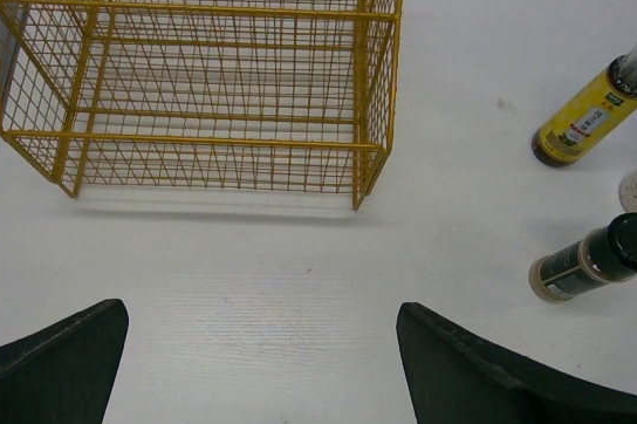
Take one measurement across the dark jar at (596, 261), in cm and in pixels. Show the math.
Physical size ~ 3.7 cm
Edges: (588, 234), (604, 285)
Apparent size = sqrt((604 - 588)**2 + (285 - 234)**2) = 53 px
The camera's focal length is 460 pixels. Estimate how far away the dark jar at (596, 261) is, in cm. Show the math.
Depth = focal length * physical size / apparent size = 460 * 3.7 / 53 = 32.1 cm
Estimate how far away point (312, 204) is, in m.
0.404
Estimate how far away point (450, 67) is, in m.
0.444
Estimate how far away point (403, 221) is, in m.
0.399
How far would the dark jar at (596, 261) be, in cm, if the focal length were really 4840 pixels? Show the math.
Depth = focal length * physical size / apparent size = 4840 * 3.7 / 53 = 337.9 cm
